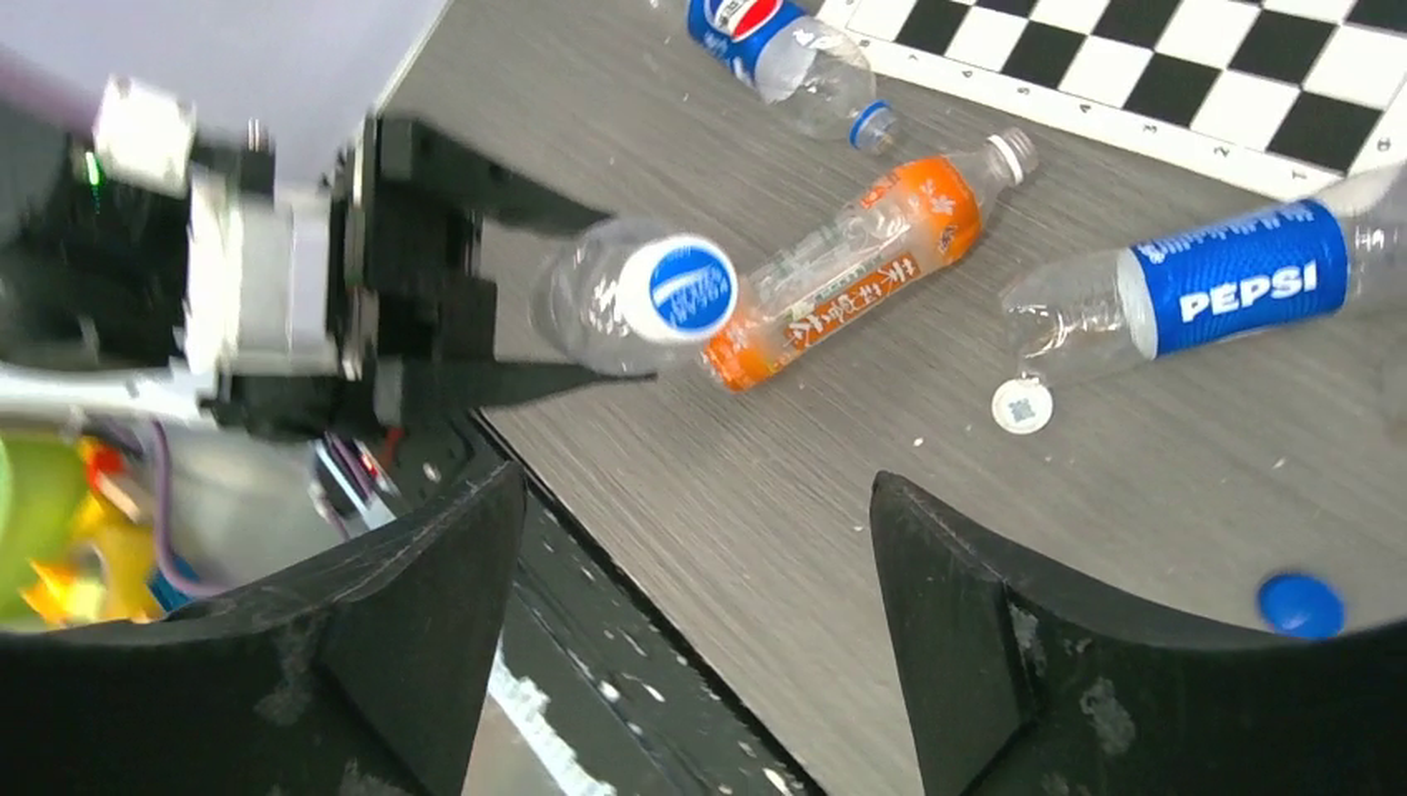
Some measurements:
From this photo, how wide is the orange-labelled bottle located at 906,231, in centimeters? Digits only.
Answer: 5.3
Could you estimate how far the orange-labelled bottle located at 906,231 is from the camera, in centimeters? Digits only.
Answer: 38.4
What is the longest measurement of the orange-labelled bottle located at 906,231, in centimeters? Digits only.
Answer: 21.3
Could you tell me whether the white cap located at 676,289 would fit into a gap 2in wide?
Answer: yes
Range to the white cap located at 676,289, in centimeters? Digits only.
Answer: 20.0
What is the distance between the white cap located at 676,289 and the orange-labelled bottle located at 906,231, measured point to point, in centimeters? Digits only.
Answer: 22.6
